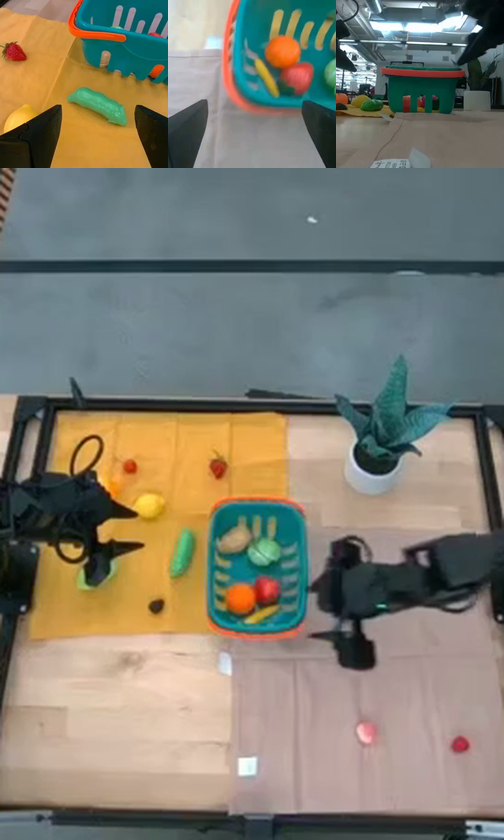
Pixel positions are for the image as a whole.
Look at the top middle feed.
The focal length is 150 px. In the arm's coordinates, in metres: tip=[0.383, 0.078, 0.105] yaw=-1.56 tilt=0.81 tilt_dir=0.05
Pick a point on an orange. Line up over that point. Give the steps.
Orange: pixel (282, 51)
Spot straight below the gripper: (253, 132)
Error right in the image ≈ 0.041 m
Error up in the image ≈ 0.100 m
Image right, in the arm's axes = (cos(yaw), sin(yaw)) = (cos(-1.56), sin(-1.56)) = (0.011, -1.000)
Image up, in the arm's axes = (-sin(yaw), cos(yaw)) = (1.000, 0.011)
Move = error right × image right + error up × image up = 0.041 × (0.011, -1.000) + 0.100 × (1.000, 0.011) = (0.100, -0.040) m
New position = tip + move = (0.383, 0.078) + (0.100, -0.040) = (0.483, 0.038) m
Length of the move = √(0.100² + (-0.040)²) = 0.108 m
Lined up before the move (within 0.02 m)? 0.108 ≥ 0.02, so no
